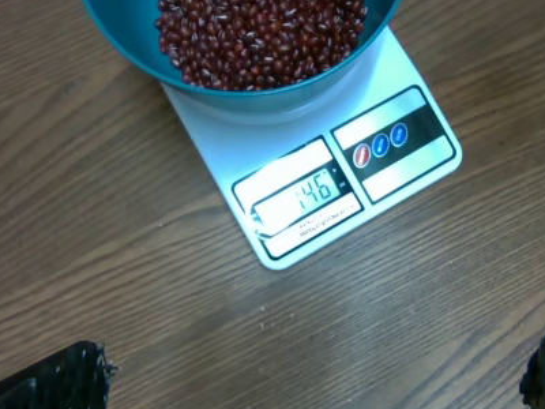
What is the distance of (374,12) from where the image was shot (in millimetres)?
255

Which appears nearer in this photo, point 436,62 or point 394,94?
point 394,94

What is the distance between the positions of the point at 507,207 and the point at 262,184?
17.0 cm

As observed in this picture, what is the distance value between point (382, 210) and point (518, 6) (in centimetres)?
19.6

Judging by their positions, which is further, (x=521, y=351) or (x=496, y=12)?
(x=496, y=12)

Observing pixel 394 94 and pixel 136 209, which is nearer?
pixel 394 94

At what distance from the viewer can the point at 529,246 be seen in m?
0.28

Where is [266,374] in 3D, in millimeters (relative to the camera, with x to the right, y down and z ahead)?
(-3, 109, 284)

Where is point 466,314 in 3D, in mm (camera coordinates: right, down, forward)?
(129, 73, 280)

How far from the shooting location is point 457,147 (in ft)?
0.94

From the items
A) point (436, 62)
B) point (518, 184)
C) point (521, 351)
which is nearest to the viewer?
point (521, 351)

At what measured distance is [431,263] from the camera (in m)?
0.29

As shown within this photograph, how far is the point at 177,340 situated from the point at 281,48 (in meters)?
0.19

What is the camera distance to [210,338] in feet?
0.95

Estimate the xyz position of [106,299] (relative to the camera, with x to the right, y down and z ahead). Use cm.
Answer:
(-10.7, 6.2, 30.1)

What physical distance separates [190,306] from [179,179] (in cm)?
8.6

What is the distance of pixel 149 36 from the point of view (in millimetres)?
275

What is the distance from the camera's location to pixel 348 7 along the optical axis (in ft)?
0.88

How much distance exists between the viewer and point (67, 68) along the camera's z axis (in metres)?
0.33

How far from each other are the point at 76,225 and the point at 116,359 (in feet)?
0.30

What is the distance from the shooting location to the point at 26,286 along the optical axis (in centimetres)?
30.7

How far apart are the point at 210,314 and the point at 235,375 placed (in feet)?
0.14

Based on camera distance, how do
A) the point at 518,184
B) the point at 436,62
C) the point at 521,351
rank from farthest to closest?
the point at 436,62 > the point at 518,184 > the point at 521,351
